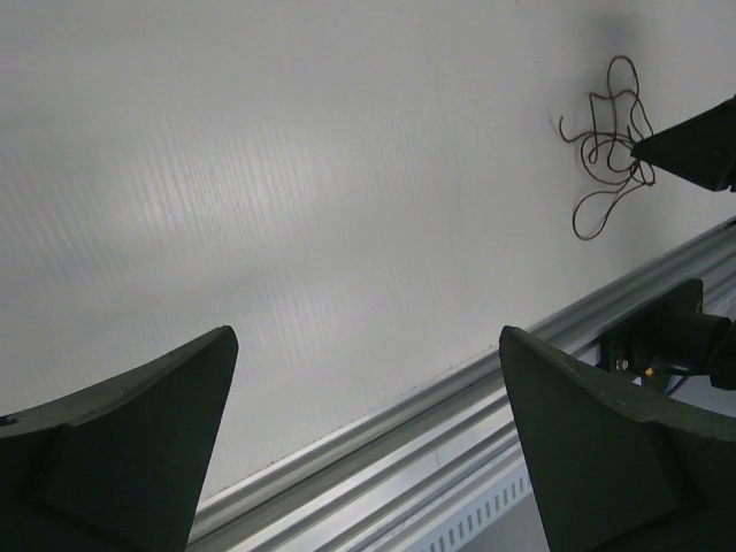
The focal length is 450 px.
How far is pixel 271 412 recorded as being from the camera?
28.5 cm

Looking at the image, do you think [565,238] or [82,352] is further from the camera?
[565,238]

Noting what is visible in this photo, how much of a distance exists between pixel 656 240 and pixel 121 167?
0.51 meters

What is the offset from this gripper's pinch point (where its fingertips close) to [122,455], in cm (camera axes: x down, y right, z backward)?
(1.4, -4.1, 6.6)

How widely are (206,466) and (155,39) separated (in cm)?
20.4

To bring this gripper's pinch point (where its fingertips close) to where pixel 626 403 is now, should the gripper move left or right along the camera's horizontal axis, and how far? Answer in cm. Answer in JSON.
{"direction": "right", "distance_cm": 5.2}

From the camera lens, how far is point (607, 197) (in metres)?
0.41

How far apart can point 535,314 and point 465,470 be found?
0.491 feet

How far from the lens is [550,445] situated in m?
0.11

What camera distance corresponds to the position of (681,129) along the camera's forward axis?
33.0cm

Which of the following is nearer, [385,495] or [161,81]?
[161,81]

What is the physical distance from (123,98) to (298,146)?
92 millimetres

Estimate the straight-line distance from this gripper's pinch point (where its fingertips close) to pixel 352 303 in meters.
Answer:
0.15

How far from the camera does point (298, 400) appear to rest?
0.29 meters

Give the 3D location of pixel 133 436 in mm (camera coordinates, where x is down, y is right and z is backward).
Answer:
(29, -42, -88)

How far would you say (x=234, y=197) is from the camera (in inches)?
9.89

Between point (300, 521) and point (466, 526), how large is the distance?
0.17m

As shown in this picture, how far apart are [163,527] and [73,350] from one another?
0.16 m

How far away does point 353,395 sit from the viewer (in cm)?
31.4

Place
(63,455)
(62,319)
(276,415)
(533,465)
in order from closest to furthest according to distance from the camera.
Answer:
(63,455) < (533,465) < (62,319) < (276,415)

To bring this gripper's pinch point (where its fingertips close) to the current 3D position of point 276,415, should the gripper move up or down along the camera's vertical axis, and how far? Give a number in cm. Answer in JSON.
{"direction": "down", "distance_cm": 6.6}

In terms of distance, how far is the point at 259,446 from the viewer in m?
0.29

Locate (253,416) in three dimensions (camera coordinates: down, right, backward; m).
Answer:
(0.081, -0.062, -0.280)

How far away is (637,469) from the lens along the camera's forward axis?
70mm

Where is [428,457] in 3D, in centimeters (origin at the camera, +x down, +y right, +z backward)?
(13.8, 6.1, -36.0)

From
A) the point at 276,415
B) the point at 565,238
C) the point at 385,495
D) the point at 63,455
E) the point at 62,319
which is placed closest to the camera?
the point at 63,455
